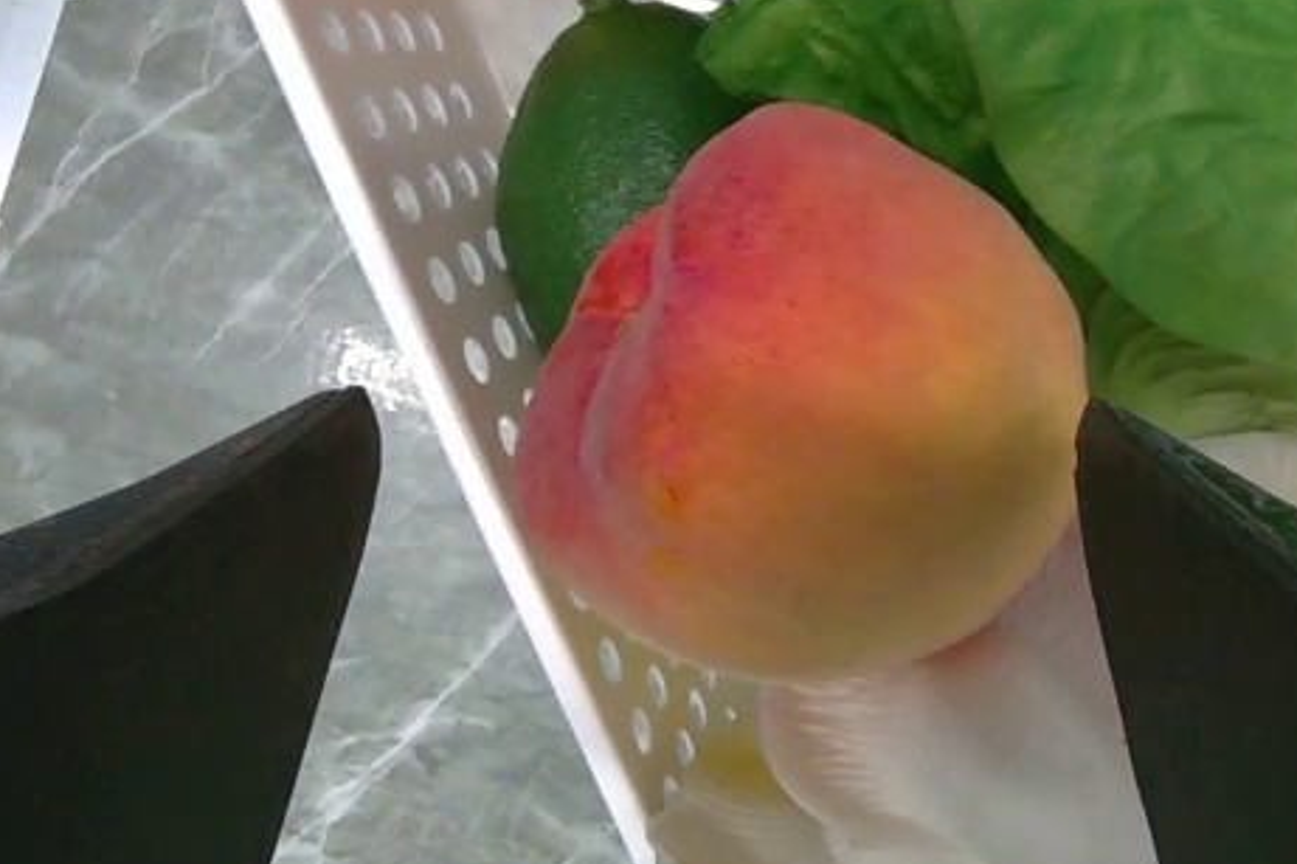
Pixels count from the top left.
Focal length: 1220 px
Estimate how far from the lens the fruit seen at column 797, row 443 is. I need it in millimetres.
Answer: 136 millimetres
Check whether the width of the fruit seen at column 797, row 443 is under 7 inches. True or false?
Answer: true
